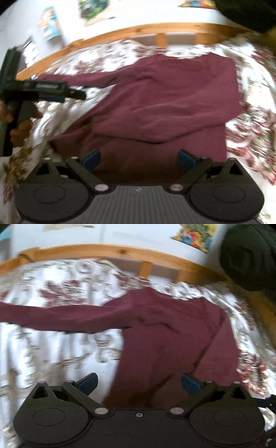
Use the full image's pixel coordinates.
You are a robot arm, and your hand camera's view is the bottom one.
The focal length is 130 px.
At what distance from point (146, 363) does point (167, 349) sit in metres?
0.068

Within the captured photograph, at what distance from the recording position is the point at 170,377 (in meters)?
0.246

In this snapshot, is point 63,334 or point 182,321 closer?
point 63,334

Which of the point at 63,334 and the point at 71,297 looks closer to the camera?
the point at 63,334

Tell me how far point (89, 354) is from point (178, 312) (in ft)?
0.923

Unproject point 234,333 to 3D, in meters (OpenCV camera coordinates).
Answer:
(0.351, -0.034, 0.380)

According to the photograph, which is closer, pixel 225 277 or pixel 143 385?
pixel 143 385

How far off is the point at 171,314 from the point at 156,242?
39.0cm

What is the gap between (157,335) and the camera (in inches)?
12.38

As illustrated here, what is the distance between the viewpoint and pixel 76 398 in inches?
2.56

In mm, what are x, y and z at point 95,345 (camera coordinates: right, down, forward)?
(-97, 6, 270)

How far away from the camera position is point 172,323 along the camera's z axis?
345mm

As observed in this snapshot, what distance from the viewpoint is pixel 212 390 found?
0.073 meters

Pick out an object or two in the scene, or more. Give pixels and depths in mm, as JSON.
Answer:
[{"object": "curved pale wooden bed rail", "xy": [120, 252], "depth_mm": 416}, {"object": "floral white-and-red satin bedspread", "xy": [51, 353], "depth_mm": 193}]

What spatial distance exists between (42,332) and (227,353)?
48.2 centimetres

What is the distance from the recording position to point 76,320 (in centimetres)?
24.9

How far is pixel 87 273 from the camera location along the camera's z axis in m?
0.363

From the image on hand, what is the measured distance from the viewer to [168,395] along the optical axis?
0.702ft
